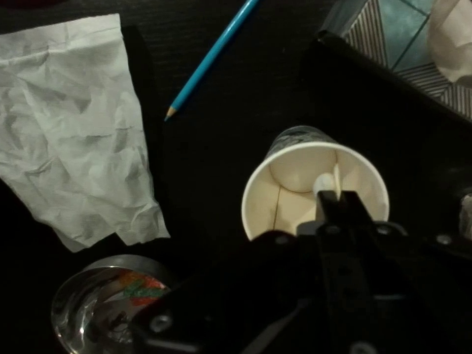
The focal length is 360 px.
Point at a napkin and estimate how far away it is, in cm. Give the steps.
Location: (47, 106)
Opposite edges: (26, 30), (76, 250)
Apparent size = √((76 − 26)² + (250 − 30)²) = 226 px
Actual size ≈ 19.9 cm
Depth = focal length × actual size ÷ apparent size = 360 × 19.9 ÷ 226 = 31.7 cm
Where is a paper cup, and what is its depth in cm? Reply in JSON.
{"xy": [277, 195], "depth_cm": 30.2}
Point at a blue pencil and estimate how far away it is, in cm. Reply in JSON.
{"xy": [241, 15], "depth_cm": 28.0}
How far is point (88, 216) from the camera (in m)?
0.339
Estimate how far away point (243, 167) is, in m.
0.326
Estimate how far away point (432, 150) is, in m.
0.317
